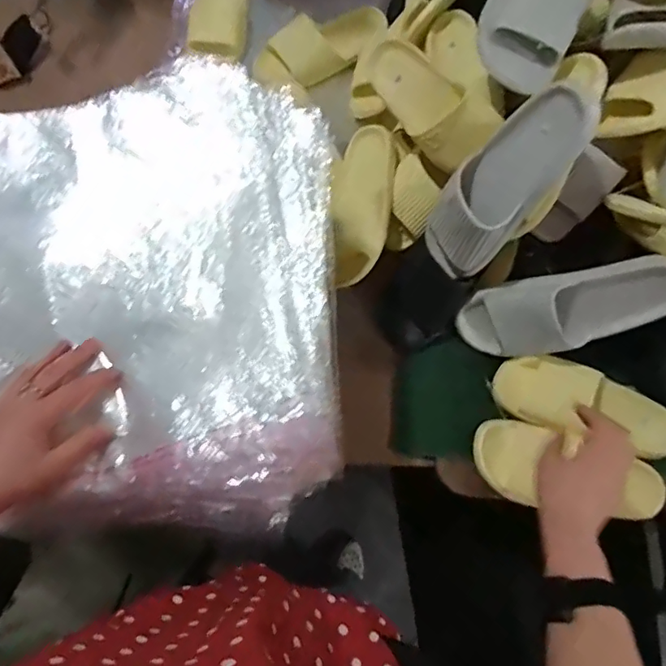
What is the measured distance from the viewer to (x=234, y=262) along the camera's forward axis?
1.641ft

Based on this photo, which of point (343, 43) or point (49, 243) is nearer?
point (49, 243)

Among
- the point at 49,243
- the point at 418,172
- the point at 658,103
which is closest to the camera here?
the point at 49,243

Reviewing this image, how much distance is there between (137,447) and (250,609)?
0.178 metres

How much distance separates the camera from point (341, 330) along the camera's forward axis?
837 millimetres

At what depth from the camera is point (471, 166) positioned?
68.3cm

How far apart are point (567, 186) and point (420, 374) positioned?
33.5 centimetres

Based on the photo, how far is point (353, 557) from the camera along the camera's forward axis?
4.621ft

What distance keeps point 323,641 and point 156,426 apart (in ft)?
0.785

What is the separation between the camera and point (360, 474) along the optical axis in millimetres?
1440

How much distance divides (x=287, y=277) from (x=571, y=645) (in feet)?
1.283

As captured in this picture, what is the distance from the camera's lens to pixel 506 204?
0.687 m

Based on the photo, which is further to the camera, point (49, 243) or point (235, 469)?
point (49, 243)

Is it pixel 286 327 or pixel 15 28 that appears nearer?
pixel 286 327

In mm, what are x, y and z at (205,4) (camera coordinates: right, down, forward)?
(-234, -602, 950)

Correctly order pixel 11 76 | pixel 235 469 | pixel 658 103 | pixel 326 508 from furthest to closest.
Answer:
pixel 326 508
pixel 11 76
pixel 658 103
pixel 235 469

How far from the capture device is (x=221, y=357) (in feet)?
1.552

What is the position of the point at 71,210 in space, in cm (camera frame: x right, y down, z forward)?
(-27.0, -12.6, 53.1)

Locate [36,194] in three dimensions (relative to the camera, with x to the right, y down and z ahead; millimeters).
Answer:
(-307, -143, 530)

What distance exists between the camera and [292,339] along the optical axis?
478 millimetres

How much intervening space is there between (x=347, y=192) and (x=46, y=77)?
655 mm

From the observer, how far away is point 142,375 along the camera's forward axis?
502mm

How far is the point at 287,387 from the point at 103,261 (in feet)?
0.789
